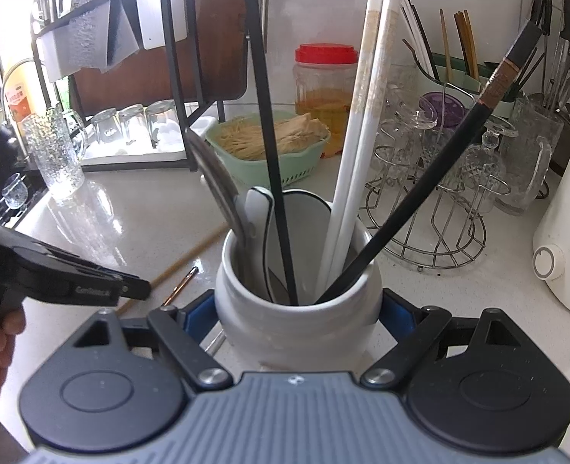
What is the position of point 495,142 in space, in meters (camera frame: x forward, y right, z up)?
(0.242, 0.235, 0.099)

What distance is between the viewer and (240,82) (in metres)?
0.394

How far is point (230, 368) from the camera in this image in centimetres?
20.4

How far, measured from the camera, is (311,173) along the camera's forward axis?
1.297ft

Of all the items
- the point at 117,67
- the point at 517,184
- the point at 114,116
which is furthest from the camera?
the point at 114,116

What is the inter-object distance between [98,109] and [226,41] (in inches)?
11.80

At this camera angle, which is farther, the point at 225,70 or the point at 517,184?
the point at 225,70

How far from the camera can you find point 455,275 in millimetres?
257

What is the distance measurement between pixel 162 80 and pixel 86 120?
0.669 ft

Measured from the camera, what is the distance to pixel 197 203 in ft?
1.172

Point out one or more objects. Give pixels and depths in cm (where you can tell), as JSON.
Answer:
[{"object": "white appliance", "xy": [569, 238]}, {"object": "spoon", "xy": [254, 218], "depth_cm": 12.0}, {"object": "red-lidded jar", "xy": [326, 85], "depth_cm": 36.6}]

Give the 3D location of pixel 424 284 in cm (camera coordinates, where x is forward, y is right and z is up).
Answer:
(25.3, 13.7, -5.3)

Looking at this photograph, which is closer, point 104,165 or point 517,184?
point 517,184

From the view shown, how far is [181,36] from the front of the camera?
32.1 cm

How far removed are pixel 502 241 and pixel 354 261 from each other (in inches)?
12.28

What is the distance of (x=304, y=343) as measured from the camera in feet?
0.323

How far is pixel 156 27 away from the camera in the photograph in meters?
0.272

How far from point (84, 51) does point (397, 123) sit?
1.538 ft
